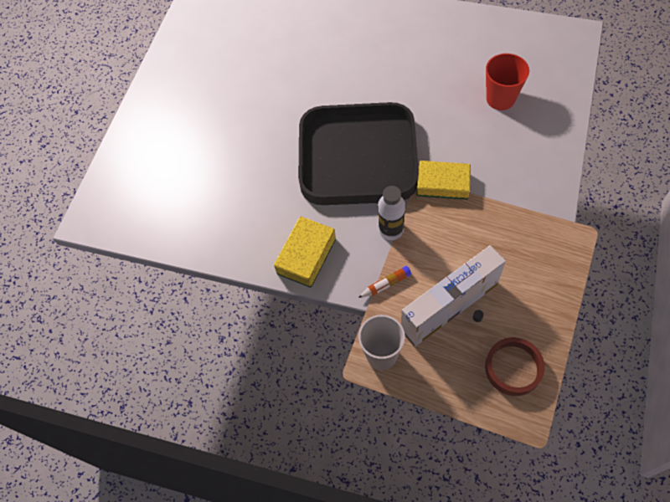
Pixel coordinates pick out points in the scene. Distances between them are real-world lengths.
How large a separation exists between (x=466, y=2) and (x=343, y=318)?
33.69 inches

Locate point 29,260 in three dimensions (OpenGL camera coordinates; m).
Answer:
(-0.894, -0.028, -2.019)

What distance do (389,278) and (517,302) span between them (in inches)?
8.80

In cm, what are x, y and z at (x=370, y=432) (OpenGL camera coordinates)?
(8.9, -45.8, -173.3)

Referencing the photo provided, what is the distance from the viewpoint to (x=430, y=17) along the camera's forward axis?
1495 millimetres

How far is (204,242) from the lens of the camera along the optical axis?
4.203 ft

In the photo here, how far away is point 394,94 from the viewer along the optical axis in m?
1.406

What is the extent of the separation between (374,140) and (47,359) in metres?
1.131

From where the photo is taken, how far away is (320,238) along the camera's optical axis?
1226mm

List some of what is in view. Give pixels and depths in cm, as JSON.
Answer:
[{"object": "marker", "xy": [386, 282], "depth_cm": 119.9}, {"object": "bottle", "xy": [391, 213], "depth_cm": 117.3}, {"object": "cup", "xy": [505, 75], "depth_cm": 136.6}, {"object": "tray", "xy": [357, 152], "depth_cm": 134.2}]

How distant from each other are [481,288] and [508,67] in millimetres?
477

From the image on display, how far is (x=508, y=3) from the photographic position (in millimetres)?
2348

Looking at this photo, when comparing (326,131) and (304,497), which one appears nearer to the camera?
(304,497)

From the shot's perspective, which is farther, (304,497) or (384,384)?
(384,384)

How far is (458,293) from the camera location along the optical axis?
3.591ft

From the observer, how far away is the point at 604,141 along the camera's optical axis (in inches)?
81.69

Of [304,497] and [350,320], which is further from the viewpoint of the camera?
[350,320]

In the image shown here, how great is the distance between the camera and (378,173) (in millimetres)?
1317
